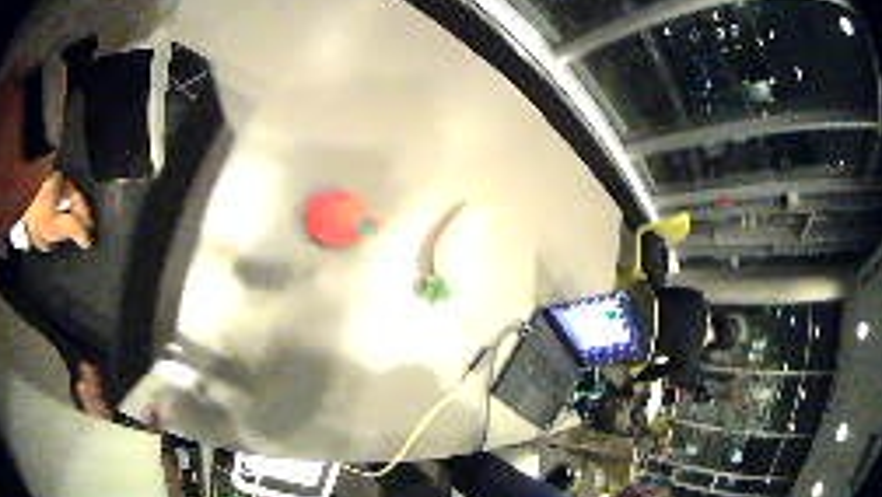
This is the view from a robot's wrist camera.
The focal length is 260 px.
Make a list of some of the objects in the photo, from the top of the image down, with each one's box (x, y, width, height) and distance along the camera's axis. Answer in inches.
1. red tomato: [304, 189, 70, 59], 13.1 in
2. laptop: [494, 290, 157, 140], 27.8 in

